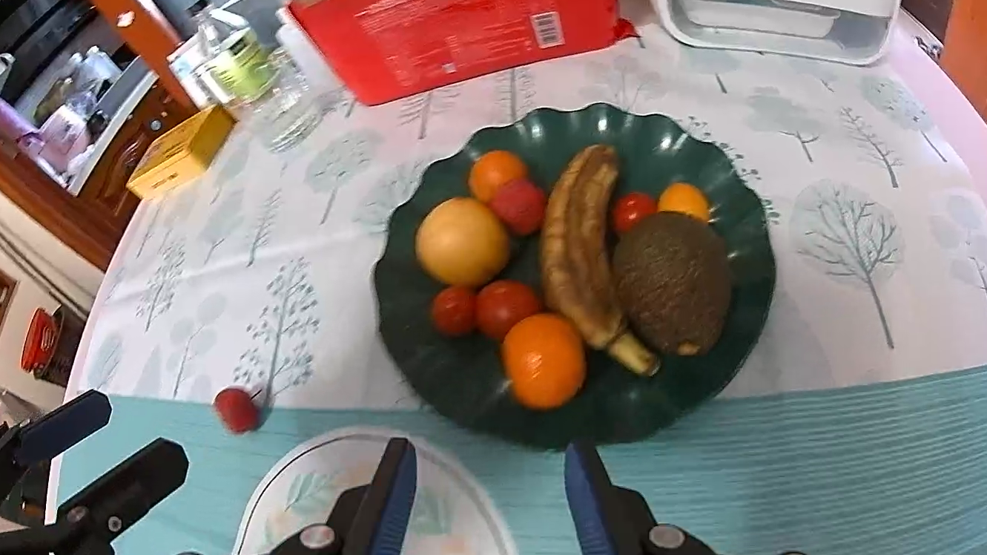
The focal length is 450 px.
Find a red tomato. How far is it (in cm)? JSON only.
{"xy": [506, 301], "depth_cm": 23.9}
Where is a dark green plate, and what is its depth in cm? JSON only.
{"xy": [460, 378], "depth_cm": 24.4}
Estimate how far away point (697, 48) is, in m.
0.336
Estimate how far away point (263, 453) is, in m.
0.282
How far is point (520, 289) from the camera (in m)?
0.241
